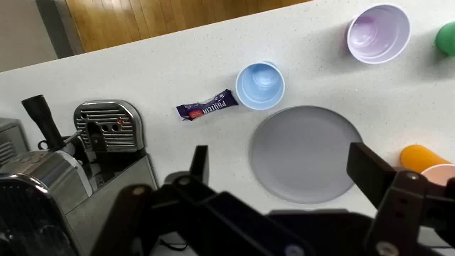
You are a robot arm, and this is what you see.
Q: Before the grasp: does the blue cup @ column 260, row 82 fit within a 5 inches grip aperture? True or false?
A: true
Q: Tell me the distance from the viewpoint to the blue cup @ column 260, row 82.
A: 54.5 centimetres
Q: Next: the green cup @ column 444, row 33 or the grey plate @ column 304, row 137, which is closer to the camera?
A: the green cup
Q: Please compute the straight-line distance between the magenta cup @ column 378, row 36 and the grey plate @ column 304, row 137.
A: 25.4 centimetres
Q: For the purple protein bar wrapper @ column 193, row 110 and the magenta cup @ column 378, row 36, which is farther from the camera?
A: the purple protein bar wrapper
